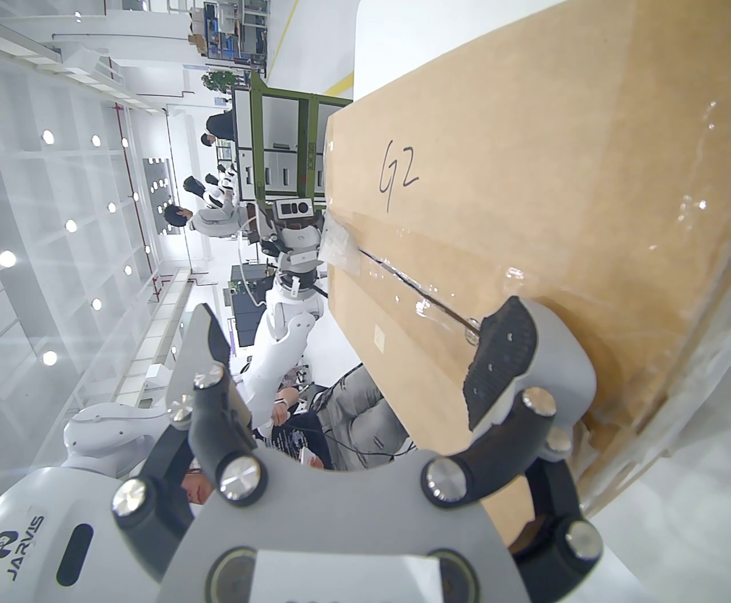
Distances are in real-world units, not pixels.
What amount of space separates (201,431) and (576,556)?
0.287 feet

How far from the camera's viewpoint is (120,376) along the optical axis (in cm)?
476.5

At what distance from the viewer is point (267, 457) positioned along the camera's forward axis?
0.06 m

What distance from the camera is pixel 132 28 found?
4127 mm

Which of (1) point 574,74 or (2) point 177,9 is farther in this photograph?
(2) point 177,9

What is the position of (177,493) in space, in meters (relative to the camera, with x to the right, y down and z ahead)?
(-0.044, 0.051, 0.066)

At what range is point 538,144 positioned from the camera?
0.291ft

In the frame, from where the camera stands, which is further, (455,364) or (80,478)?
(80,478)

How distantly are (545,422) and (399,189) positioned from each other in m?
0.15

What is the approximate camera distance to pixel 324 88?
264.9cm

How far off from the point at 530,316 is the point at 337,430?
110.6 cm

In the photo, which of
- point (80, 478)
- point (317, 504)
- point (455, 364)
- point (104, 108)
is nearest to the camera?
point (317, 504)

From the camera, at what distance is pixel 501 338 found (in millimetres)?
86

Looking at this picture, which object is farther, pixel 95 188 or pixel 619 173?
pixel 95 188

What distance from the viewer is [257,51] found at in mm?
4522

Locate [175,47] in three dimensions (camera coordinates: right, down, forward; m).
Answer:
(-3.072, -4.321, 4.388)

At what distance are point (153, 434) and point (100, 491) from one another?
16.5cm

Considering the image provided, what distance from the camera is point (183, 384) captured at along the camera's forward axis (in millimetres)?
84

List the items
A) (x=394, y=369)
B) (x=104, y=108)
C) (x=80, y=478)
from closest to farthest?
1. (x=394, y=369)
2. (x=80, y=478)
3. (x=104, y=108)

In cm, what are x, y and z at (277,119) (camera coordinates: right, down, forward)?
(-46.1, -108.3, 165.0)

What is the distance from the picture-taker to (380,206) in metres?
0.20

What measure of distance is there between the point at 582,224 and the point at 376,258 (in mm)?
150

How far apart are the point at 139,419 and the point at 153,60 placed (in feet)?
21.72
